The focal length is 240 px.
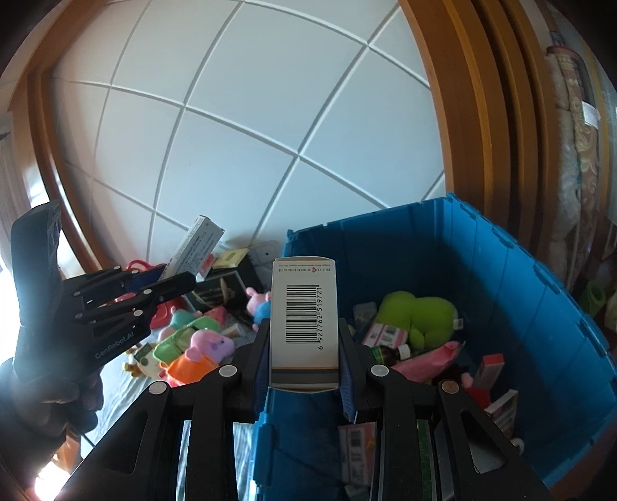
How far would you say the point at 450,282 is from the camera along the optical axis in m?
0.482

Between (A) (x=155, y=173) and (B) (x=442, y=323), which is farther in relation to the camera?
(A) (x=155, y=173)

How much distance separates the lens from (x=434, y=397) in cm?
6.3

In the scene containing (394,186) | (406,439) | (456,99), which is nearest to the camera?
(406,439)

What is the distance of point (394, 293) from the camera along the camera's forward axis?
53.7 cm

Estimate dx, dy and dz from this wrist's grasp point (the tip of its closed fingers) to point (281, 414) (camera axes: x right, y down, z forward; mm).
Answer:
(-26, 118, 78)

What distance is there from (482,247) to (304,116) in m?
0.536

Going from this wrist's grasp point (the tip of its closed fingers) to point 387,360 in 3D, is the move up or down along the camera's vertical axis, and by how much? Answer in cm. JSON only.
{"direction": "down", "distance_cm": 12.4}

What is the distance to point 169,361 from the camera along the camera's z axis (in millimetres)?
513

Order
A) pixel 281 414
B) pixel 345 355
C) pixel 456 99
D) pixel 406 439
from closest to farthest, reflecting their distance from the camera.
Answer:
pixel 406 439, pixel 345 355, pixel 281 414, pixel 456 99

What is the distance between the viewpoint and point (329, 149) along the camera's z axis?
1.980 ft

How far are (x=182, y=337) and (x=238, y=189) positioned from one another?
47.7cm

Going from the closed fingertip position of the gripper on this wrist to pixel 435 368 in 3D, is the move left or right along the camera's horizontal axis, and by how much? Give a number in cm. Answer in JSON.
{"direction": "right", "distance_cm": 19.0}

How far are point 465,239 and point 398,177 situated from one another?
0.293 m

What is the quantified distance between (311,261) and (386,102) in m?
0.604

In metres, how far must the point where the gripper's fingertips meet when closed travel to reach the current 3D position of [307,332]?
0.030

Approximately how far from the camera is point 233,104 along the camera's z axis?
0.561 metres

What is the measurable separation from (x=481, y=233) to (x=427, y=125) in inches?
14.24

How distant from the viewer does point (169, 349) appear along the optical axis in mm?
534

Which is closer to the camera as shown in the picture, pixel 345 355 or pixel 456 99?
pixel 345 355

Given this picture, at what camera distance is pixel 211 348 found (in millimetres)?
543

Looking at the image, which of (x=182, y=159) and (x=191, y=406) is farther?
(x=182, y=159)

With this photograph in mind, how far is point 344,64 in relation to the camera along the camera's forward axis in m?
0.454

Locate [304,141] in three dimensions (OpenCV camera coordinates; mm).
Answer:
(-5, -333, 603)

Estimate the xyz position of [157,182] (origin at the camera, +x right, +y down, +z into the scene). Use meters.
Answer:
(-0.515, -0.273, 0.676)

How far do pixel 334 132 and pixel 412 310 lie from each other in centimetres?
49.1

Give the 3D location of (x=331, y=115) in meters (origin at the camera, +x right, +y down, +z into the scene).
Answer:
(0.065, -0.390, 0.548)
